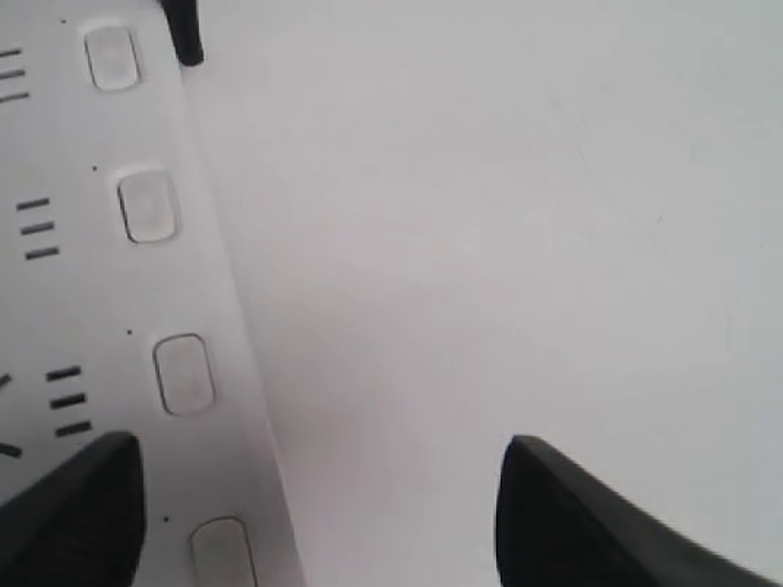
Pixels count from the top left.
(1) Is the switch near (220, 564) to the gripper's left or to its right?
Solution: left
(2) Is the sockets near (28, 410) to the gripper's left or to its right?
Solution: left
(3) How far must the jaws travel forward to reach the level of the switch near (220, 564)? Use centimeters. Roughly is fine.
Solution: ~2 cm
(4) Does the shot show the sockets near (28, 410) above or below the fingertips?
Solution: above
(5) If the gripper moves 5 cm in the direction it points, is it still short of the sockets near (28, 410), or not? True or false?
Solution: false
